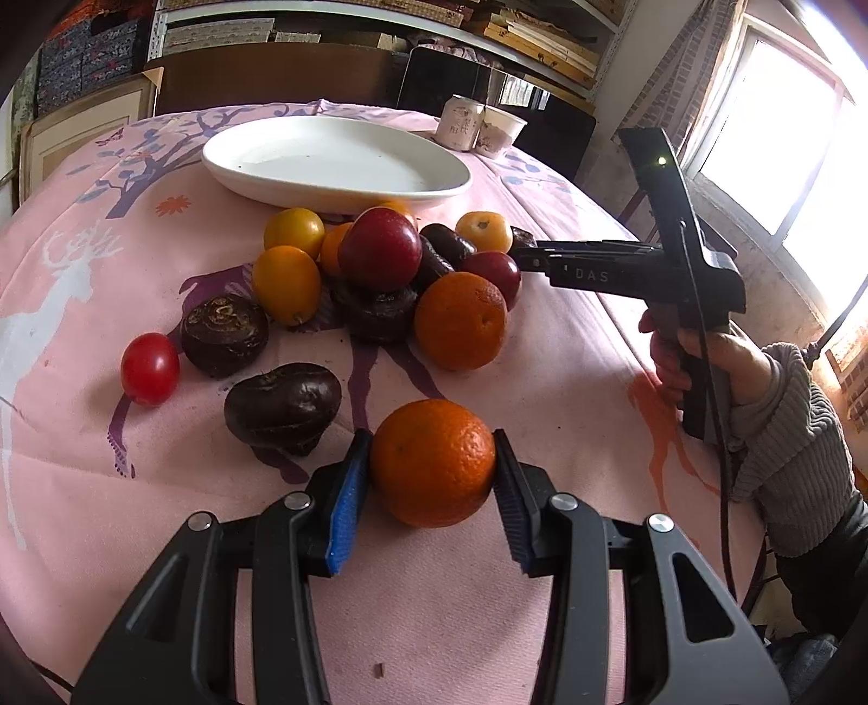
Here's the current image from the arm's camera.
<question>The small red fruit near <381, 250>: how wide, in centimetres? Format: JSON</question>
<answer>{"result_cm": 3.6}</answer>
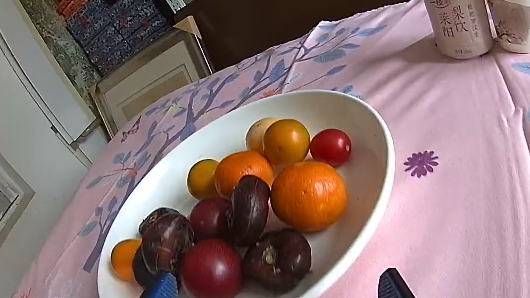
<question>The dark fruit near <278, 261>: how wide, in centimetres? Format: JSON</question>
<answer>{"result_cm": 3.7}</answer>
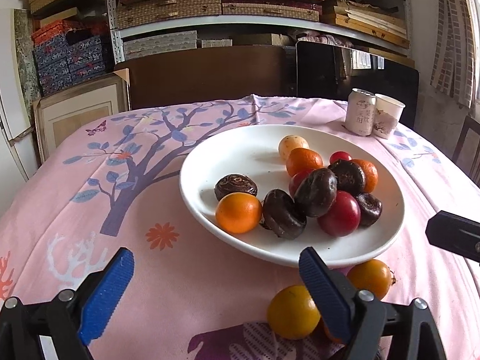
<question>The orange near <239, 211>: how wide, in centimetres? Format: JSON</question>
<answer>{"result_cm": 3.8}</answer>
